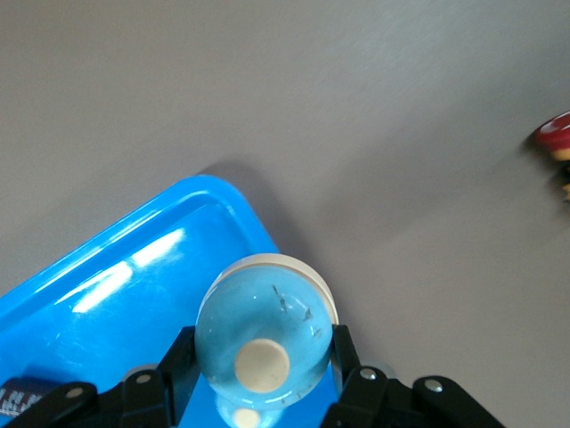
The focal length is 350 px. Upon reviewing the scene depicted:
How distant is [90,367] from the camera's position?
309mm

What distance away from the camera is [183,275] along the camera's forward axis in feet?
0.95

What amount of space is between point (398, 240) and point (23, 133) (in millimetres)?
317

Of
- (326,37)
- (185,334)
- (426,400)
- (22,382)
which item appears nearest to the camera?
(426,400)

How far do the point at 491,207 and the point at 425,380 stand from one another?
0.21 meters

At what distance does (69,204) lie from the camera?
0.29 metres

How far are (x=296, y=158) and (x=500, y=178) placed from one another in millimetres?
160

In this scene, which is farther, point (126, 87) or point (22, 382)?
point (22, 382)

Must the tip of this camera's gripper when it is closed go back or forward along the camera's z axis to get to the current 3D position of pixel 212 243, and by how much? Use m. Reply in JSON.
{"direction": "forward", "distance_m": 0.120}

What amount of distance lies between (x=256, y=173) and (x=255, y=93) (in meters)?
0.06

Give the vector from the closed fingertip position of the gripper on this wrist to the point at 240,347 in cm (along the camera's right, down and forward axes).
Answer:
(-0.6, -1.2, -3.8)

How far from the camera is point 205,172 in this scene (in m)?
0.28

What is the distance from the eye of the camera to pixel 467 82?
25.5cm

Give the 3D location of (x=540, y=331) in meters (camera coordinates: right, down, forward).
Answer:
(0.214, 0.098, 0.289)

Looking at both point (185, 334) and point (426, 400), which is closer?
point (426, 400)

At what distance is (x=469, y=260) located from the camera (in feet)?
0.92

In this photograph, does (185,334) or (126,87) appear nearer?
(185,334)

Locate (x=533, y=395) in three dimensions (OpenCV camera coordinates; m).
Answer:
(0.216, 0.158, 0.300)

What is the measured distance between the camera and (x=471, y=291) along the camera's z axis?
285 millimetres

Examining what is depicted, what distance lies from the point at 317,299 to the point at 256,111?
175 millimetres

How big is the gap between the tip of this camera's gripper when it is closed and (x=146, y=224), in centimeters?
14.0

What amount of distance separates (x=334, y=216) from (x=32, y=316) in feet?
0.91

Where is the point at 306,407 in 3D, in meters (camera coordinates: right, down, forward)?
(0.018, 0.172, 0.306)

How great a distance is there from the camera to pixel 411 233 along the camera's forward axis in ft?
0.91

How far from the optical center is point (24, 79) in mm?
270

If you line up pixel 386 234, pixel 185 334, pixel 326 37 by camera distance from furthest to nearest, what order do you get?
pixel 386 234, pixel 326 37, pixel 185 334

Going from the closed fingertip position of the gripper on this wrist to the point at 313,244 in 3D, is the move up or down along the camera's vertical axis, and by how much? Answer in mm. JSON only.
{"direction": "up", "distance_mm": 36}
